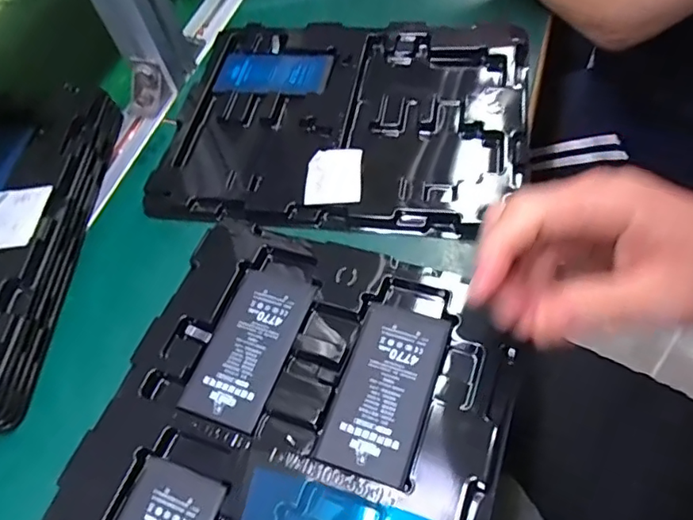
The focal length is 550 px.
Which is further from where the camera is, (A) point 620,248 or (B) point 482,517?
(B) point 482,517

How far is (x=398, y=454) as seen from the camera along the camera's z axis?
0.288 meters

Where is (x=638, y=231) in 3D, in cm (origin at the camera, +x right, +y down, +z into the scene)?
(11.9, -1.1, 22.3)

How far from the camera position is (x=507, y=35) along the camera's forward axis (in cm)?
45.4

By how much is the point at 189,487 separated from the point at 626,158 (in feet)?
2.168

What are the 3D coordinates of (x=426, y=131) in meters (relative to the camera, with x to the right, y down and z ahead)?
(0.061, -0.098, 0.420)

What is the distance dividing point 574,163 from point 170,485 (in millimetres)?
652

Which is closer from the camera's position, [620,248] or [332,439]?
[620,248]

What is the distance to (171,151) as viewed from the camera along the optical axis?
431 millimetres

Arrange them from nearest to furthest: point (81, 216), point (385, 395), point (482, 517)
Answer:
point (482, 517) → point (385, 395) → point (81, 216)

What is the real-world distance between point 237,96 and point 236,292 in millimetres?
187

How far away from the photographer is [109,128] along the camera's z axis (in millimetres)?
453

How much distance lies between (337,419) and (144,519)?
0.113m

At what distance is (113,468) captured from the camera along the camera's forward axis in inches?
11.87

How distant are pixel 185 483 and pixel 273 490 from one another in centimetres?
5.0

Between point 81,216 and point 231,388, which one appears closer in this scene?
point 231,388

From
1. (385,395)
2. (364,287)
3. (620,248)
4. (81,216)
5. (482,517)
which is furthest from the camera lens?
(81,216)

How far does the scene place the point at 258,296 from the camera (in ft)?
1.156

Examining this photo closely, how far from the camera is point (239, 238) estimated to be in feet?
1.231

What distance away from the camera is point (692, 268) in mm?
217

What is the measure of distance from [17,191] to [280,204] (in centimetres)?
18.7

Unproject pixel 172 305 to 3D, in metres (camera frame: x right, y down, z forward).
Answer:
(-0.112, 0.029, 0.352)

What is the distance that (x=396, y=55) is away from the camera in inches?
18.74
